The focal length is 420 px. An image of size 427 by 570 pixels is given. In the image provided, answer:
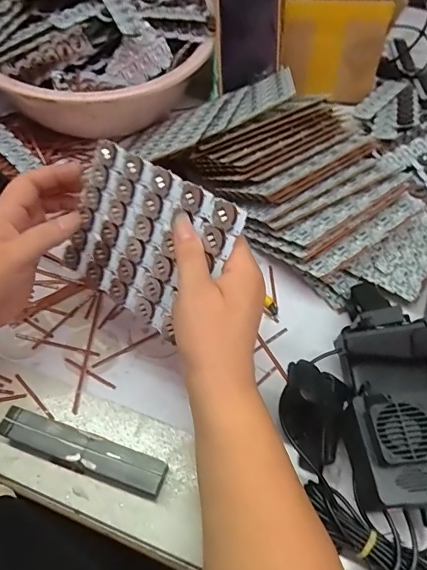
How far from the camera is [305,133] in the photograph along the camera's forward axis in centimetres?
48.7

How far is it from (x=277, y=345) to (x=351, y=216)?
0.146m

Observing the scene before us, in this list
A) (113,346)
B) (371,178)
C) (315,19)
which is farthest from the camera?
(315,19)

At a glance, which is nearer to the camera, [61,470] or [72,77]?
[61,470]

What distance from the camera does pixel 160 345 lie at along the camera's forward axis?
1.344 ft

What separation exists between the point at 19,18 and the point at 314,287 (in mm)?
475

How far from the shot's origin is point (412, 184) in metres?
0.515

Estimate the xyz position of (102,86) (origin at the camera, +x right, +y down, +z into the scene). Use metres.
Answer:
(-0.127, -0.223, 0.501)

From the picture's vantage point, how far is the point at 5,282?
315 mm

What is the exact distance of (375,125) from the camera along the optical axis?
57.0 cm

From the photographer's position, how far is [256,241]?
0.469 m

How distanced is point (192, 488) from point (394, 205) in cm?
34.4

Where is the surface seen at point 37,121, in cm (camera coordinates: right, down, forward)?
(-22.9, -21.0, 56.6)

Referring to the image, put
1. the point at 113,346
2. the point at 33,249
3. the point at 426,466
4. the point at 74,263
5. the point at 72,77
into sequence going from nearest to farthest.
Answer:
the point at 426,466
the point at 33,249
the point at 74,263
the point at 113,346
the point at 72,77

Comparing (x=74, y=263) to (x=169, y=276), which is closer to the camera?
(x=169, y=276)

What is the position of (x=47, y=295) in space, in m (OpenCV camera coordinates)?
(-0.177, 0.012, 0.447)

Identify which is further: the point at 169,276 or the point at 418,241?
the point at 418,241

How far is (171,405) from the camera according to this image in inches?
14.23

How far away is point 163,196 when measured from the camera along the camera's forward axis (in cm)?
31.6

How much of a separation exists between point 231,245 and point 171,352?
15.7 cm

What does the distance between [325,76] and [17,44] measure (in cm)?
40.2

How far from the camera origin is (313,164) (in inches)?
18.13

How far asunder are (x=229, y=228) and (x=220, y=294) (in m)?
0.050
